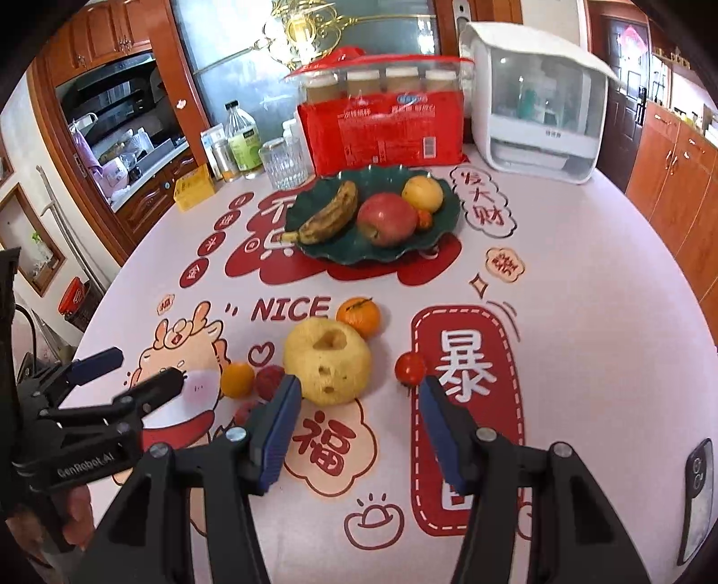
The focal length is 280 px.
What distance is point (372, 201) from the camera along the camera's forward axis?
284 millimetres

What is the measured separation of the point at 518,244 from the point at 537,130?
0.235m

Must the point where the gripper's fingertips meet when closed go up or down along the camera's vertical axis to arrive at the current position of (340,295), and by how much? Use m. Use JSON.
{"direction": "up", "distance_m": 0.051}

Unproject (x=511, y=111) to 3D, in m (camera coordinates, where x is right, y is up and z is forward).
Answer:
(0.253, 0.330, 0.317)

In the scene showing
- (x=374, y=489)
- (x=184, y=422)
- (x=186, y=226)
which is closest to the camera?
(x=374, y=489)

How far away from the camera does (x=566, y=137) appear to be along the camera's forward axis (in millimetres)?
300

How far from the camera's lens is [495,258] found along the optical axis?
29.2 cm

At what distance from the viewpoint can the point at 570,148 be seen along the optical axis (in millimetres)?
311

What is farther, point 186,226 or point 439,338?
point 186,226

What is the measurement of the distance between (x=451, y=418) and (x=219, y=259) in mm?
397

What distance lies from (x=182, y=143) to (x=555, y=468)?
2.105 m

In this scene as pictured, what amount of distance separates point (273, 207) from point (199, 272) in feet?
0.563

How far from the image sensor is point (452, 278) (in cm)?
28.4

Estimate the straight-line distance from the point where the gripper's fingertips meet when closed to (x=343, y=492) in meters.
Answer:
0.114

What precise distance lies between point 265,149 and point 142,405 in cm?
53.0

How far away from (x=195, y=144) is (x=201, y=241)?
401mm

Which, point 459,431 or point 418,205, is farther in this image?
point 418,205

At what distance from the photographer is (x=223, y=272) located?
13.93 inches

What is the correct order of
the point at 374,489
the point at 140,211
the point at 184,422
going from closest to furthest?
the point at 374,489 < the point at 184,422 < the point at 140,211

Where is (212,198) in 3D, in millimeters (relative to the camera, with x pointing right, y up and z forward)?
(-343, 257, 535)

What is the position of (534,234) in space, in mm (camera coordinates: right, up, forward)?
(237, 102, 309)

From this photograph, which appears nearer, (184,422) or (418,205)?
(184,422)

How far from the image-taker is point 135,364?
28.0 cm

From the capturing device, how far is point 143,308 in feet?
1.140

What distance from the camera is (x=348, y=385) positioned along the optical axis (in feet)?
0.608

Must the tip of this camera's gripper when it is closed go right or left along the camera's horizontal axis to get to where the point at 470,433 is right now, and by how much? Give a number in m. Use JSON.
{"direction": "right", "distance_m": 0.035}

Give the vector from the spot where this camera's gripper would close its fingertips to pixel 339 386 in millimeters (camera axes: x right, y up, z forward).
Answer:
(-15, -16, 52)
